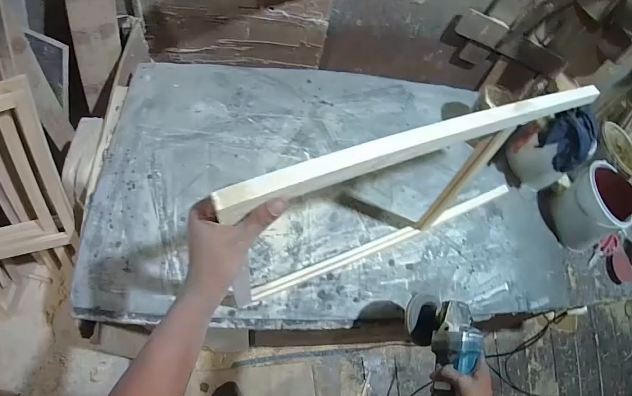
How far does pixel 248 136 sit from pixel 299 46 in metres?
0.44

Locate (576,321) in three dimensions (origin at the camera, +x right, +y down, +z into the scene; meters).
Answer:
(1.292, 0.560, 1.475)

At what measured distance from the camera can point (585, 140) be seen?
707 millimetres

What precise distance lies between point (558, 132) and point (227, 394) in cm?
127.0

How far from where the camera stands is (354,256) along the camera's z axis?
2.410 feet

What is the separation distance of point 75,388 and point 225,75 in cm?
93.8

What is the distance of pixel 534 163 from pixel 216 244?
32.12 inches

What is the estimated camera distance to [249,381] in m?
1.19

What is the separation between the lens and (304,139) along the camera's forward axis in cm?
85.2

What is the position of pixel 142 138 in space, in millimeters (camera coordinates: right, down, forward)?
(-381, -138, 781)

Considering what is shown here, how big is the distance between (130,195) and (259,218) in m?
0.49

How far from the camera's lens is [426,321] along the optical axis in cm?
57.0

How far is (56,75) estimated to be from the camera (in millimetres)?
794

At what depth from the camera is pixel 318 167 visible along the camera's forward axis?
35.9cm

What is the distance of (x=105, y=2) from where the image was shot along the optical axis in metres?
0.80

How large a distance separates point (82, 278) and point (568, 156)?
106.0 centimetres

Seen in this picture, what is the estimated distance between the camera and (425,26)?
106.2 cm

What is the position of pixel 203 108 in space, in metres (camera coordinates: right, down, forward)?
(-0.256, -0.211, 0.843)
